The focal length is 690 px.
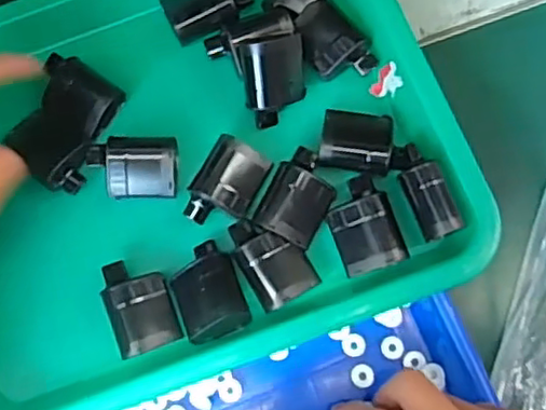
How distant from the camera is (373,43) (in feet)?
1.418

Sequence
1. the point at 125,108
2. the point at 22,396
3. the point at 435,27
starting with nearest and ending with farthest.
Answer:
the point at 22,396 < the point at 125,108 < the point at 435,27

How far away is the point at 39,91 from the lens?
1.384 feet

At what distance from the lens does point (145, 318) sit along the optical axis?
1.318 ft

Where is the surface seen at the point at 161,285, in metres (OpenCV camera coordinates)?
(-0.066, 0.047, 0.401)

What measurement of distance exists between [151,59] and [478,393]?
0.285 metres

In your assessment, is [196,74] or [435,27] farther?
[435,27]

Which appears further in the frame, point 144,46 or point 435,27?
point 435,27

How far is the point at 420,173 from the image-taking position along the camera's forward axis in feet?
1.305

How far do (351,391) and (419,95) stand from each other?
0.607ft

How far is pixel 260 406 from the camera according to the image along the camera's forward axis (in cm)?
42.6

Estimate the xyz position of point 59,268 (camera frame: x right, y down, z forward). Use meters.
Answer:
(-0.132, 0.039, 0.418)

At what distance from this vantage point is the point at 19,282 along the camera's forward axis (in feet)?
1.355

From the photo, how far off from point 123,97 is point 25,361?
0.173 m

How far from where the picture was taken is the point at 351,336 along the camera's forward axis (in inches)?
17.23

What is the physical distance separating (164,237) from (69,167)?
0.073 m

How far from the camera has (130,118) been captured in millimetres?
433

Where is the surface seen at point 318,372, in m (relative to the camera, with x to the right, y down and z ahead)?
(0.028, 0.104, 0.433)

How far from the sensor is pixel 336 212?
1.340 feet

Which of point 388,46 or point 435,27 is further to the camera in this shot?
point 435,27

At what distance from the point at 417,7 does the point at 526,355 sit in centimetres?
24.5

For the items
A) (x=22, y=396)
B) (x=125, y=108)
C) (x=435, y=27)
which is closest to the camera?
(x=22, y=396)

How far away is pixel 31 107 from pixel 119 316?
14.3cm
